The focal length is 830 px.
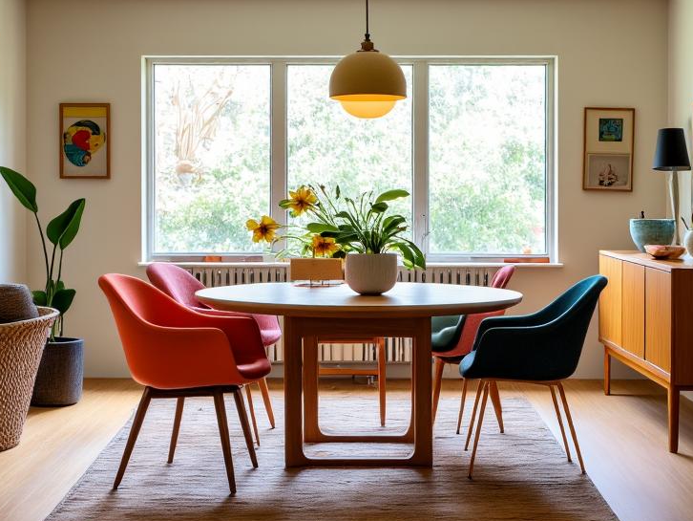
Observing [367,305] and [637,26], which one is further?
[637,26]

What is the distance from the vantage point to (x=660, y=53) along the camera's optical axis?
17.4ft

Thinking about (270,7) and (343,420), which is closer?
(343,420)

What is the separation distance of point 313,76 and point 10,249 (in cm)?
220

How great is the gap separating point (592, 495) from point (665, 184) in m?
2.82

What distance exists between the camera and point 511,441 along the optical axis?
385 centimetres

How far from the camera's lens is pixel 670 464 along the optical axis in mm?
3540

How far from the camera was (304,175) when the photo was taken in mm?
5484

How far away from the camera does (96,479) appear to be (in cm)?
328

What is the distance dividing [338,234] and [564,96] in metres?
2.43

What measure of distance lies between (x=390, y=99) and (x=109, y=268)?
101 inches

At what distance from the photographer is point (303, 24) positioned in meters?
5.33

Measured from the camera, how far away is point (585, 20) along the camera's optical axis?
5.32 metres

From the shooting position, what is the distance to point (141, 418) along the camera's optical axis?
313cm

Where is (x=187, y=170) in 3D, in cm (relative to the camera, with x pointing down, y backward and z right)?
(-59, -550, -105)

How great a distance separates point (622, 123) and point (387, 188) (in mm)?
1564

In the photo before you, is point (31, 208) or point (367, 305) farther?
point (31, 208)

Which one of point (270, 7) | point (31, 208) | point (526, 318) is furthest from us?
point (270, 7)

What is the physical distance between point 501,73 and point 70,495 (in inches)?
149

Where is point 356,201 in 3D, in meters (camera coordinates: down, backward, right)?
(-0.39, -5.48, 0.07)

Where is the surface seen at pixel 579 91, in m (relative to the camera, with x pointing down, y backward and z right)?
(-1.08, -5.34, 1.50)

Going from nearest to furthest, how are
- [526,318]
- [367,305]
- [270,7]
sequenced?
[367,305]
[526,318]
[270,7]

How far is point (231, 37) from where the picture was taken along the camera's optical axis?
5.34m
